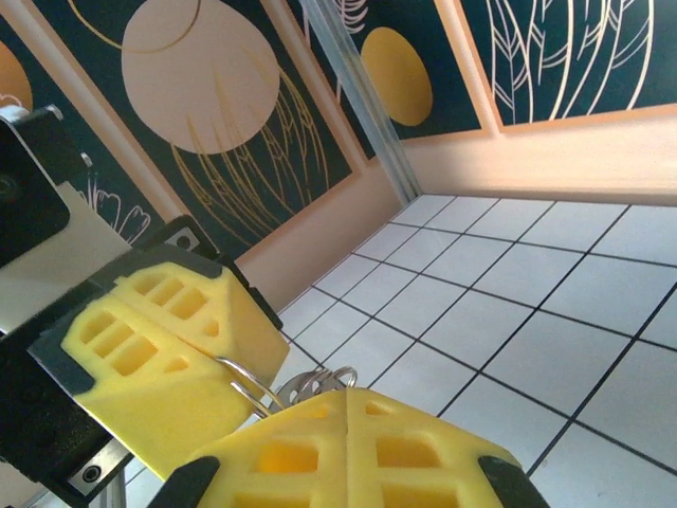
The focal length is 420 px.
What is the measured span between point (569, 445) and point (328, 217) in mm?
593

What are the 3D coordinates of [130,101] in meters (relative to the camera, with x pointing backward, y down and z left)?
(-0.645, -0.245, 0.323)

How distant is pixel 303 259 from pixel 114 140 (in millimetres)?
377

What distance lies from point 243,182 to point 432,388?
491 millimetres

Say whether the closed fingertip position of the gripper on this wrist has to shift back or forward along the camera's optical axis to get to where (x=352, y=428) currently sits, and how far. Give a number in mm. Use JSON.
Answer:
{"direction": "back", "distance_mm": 21}

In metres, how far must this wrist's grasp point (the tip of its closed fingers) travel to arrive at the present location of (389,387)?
0.399

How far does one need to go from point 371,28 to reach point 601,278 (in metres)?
0.541

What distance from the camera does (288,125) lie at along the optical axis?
2.530 feet

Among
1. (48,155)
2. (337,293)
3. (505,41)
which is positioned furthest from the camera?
(337,293)

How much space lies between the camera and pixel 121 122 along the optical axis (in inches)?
25.29

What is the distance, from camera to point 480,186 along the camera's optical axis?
747 millimetres

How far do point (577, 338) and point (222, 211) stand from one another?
0.573m

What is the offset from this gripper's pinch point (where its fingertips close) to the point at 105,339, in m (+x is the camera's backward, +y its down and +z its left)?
(-0.020, -0.012, 0.066)

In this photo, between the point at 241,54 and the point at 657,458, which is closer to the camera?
the point at 657,458

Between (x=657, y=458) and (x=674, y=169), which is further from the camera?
(x=674, y=169)

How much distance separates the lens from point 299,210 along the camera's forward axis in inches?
31.73

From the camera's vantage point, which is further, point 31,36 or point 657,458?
point 31,36

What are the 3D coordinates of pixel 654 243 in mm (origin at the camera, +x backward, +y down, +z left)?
(-446, -16, -341)

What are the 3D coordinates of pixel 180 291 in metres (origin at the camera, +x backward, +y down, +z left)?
(-0.121, 0.010, 0.046)

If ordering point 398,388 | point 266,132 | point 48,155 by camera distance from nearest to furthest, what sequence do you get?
point 48,155, point 398,388, point 266,132

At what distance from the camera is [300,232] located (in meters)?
0.810

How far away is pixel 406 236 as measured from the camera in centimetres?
74.4

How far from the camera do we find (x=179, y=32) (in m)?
0.661

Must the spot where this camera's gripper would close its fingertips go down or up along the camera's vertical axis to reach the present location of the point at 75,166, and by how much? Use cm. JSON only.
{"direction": "up", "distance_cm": 6.7}

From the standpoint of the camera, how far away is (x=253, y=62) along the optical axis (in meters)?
0.724

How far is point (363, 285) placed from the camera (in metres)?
0.687

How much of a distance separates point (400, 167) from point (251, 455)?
84.7 cm
